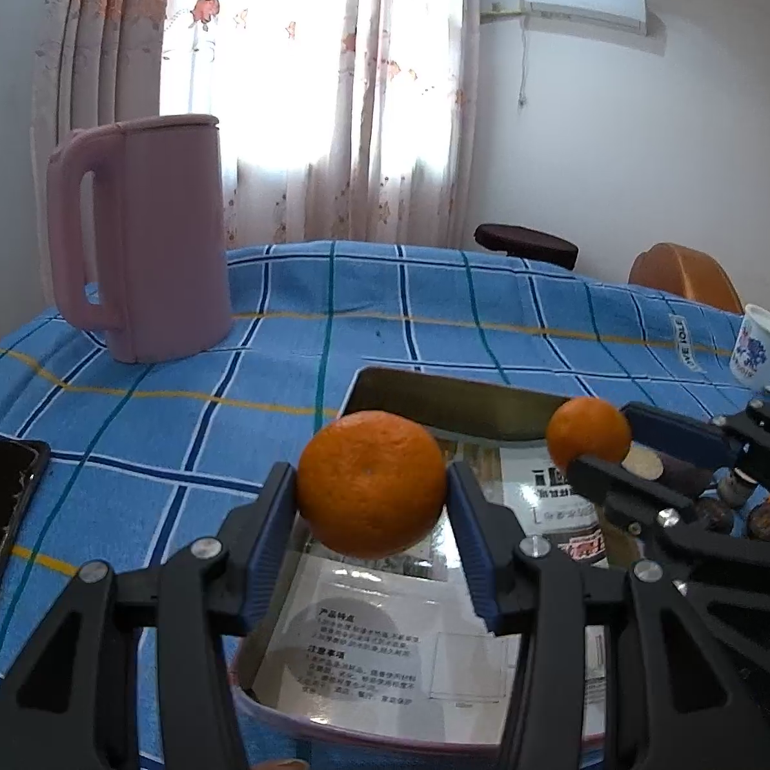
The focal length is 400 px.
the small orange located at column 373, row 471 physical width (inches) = 1.7
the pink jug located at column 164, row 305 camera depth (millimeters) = 302
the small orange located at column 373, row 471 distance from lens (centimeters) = 10.5
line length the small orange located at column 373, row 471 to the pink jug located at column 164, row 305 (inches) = 11.0
